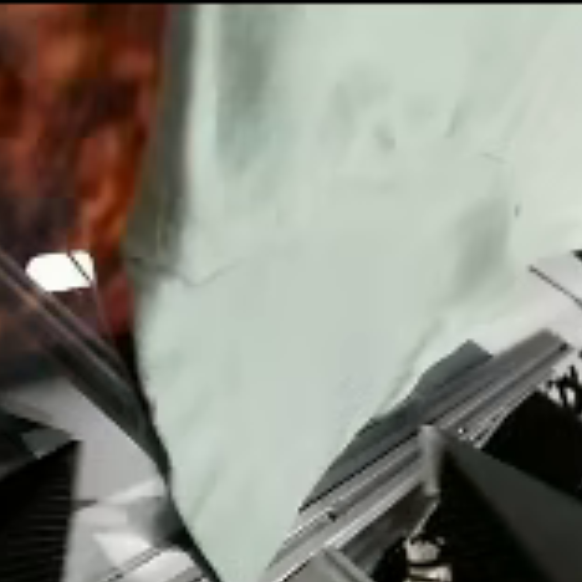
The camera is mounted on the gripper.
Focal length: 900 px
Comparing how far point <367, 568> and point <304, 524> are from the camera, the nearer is point <304, 524>.
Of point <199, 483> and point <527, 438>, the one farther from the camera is point <527, 438>.
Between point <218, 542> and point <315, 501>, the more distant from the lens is point <315, 501>.
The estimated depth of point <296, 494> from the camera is 36.3 centimetres.
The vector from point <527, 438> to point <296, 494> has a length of 35.5 centimetres.
